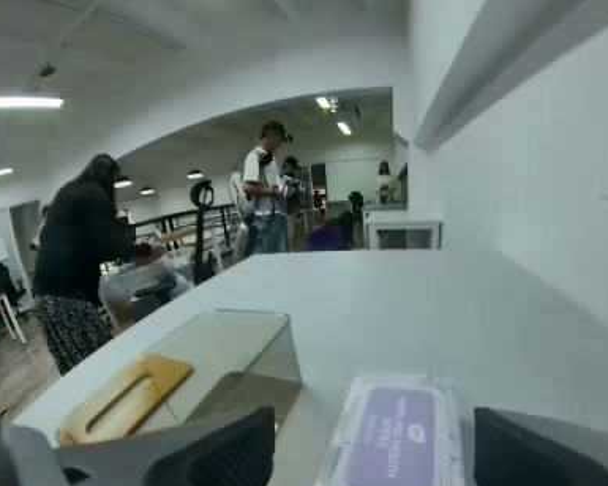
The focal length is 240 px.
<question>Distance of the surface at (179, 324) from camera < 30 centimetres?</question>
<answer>No.</answer>
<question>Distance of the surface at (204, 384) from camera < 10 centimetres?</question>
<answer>No.</answer>
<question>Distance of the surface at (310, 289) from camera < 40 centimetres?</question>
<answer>No.</answer>
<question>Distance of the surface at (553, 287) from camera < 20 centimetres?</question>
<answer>No.</answer>
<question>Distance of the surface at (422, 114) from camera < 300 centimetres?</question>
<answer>Yes.</answer>
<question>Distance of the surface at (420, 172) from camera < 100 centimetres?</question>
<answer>No.</answer>
